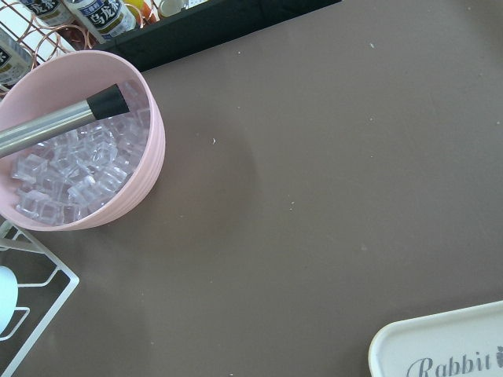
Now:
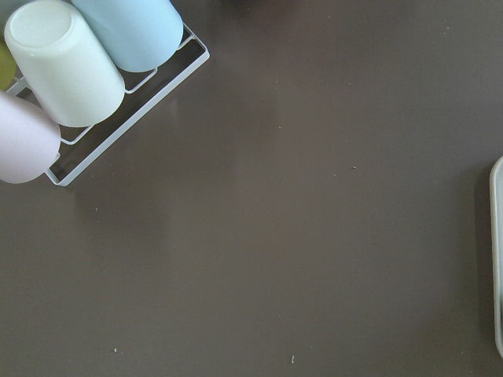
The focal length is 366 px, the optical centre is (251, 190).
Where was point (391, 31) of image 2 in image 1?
[241, 217]
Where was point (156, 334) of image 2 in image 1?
out of view
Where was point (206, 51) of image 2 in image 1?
[73, 278]
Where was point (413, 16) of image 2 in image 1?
[258, 198]
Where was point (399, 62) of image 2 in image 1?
[254, 247]
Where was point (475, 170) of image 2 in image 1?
[356, 353]
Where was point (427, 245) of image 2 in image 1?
out of view
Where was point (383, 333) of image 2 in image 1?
out of view
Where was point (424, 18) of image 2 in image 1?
[268, 197]
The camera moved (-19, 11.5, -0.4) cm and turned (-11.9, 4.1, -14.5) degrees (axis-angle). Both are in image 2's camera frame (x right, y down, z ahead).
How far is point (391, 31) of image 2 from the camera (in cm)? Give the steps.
In image 1: (241, 217)
Lens distortion: small
With the camera's turn undone = (241, 217) rotated by (11.9, -4.1, 14.5) degrees = (218, 135)
Parallax in x = 218 - 391 = -173 px
Pixels from centre = 218 - 251 = -33 px
Depth = (focal length * move right - pixels from centre * move ahead) / parallax = (366 * (-19) - (-33) * (-0.4)) / (-173) = (-6954 - 13.2) / (-173) = -6967.2 / (-173) = 40.3 cm
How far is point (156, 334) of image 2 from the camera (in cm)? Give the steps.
In image 1: out of view, so can't triangulate
Depth by eye ≈ 38.5 cm
